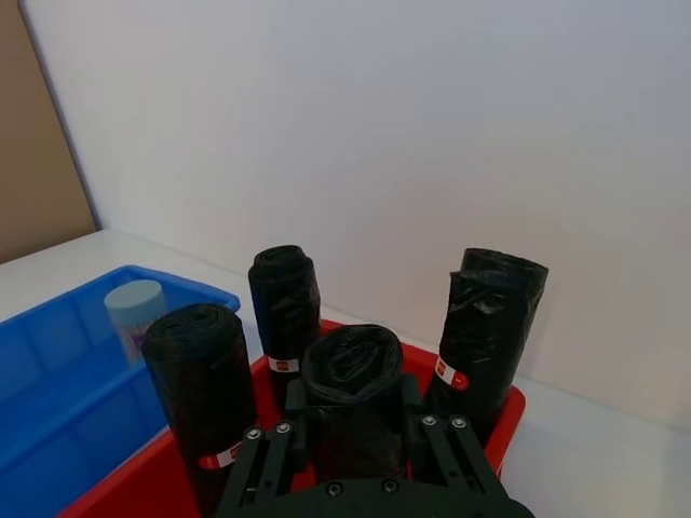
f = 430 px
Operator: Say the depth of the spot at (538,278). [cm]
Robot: 23.3
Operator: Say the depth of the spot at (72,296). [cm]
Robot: 41.9
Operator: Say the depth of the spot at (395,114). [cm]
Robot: 35.4
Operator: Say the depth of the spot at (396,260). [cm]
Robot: 42.0
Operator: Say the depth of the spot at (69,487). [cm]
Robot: 28.9
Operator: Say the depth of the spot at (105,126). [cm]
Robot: 62.5
